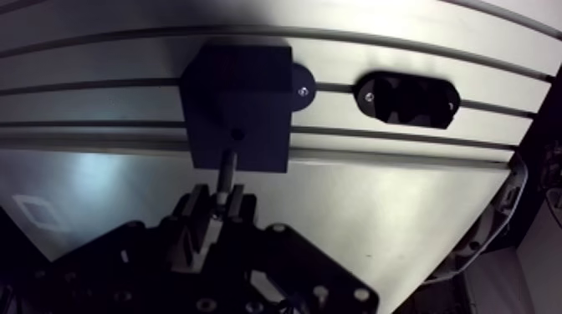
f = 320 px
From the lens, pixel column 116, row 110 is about 30 centimetres away.
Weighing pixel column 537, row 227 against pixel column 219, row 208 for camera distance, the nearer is pixel column 219, row 208.
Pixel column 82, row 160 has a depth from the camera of 34 centimetres.
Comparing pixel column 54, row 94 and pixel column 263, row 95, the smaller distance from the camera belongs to pixel column 263, row 95.
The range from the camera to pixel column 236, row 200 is 16 centimetres.
